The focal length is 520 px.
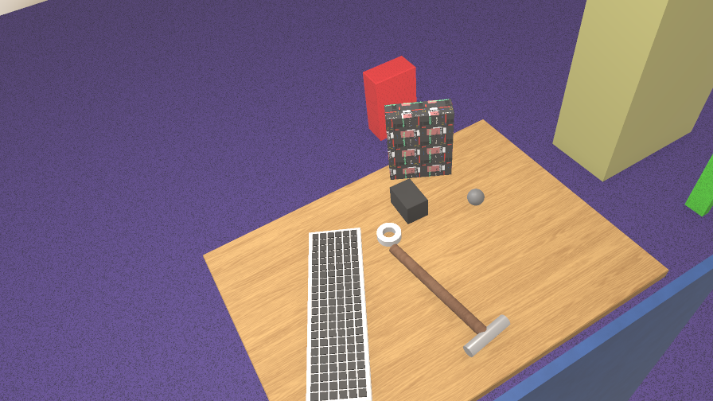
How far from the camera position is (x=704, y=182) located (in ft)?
7.41

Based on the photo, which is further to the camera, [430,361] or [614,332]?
[430,361]

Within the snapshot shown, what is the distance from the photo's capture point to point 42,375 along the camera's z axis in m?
2.17

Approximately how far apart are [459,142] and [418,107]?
26.1 centimetres

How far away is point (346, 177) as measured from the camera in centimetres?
275.1

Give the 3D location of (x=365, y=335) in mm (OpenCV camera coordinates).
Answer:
(19, 285, 1103)

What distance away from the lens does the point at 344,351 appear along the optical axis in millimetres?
1080

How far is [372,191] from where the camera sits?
139.3cm

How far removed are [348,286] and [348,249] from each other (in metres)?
0.10

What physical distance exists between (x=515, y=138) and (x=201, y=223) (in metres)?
1.71

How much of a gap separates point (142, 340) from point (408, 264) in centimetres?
152.5

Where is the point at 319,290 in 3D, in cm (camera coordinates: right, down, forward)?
(-8.4, 20.6, 118.7)

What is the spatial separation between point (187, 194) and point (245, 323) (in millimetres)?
1773

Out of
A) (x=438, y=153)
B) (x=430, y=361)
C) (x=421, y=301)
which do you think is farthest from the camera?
(x=438, y=153)

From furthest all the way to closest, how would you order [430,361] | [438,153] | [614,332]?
[438,153], [430,361], [614,332]

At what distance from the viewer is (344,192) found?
1402 millimetres

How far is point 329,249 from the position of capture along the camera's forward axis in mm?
1258

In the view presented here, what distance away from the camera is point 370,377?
3.420ft

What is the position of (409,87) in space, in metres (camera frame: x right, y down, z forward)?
(0.279, -0.599, 2.752)

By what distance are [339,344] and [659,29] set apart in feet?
5.63

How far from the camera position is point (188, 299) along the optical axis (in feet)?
7.68
